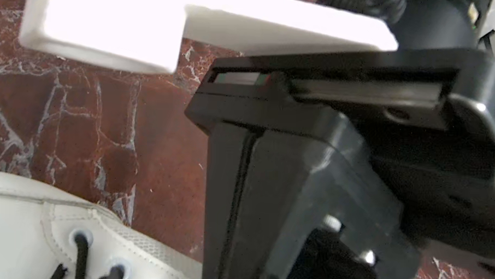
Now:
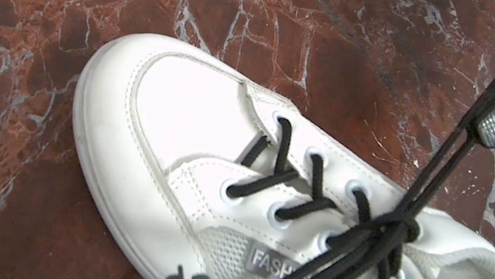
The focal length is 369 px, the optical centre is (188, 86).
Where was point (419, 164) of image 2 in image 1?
hidden
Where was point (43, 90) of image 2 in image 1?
out of view
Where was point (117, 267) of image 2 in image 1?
out of view
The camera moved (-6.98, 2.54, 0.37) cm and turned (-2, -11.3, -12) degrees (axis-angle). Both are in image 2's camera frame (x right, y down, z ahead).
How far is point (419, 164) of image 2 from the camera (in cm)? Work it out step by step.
Same point in image 1: hidden, so can't triangulate
Depth ≈ 24.4 cm
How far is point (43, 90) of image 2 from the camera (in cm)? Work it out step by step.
Same point in image 1: out of view, so can't triangulate
Depth ≈ 18.4 cm
